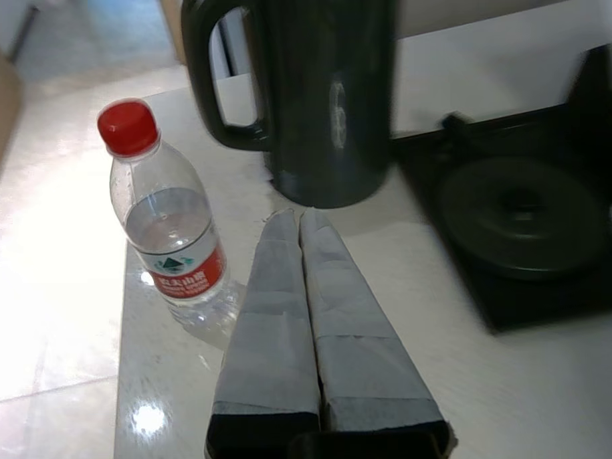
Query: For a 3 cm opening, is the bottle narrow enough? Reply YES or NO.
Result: NO.
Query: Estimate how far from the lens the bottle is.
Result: About 28.6 cm.
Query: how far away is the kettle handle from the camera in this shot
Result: About 41.4 cm.
